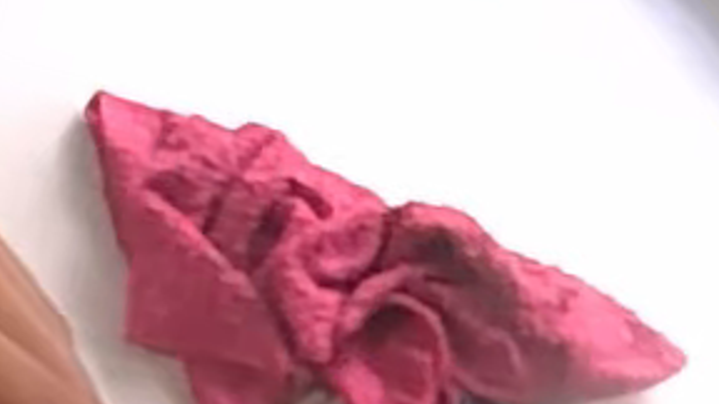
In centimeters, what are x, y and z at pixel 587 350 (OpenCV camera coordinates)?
(7.8, 5.1, 57.6)

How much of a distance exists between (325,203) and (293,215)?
0.013m

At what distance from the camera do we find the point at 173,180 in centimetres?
59.2

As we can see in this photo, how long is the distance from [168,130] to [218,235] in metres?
0.051

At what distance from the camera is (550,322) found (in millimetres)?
577

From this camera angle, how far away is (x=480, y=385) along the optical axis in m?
0.576

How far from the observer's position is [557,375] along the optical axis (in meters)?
0.577

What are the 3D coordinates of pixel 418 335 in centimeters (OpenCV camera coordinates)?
(2.0, 4.6, 57.4)

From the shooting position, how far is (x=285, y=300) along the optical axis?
573 millimetres

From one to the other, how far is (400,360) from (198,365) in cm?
7.1

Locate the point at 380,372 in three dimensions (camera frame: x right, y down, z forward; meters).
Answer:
(0.007, 0.059, 0.572)

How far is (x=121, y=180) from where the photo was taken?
600 mm

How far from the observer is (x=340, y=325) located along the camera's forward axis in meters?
0.571

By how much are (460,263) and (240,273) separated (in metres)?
0.077

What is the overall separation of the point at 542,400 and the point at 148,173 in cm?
16.2

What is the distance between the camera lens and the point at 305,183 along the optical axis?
1.953ft

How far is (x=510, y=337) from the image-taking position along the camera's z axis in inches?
22.68
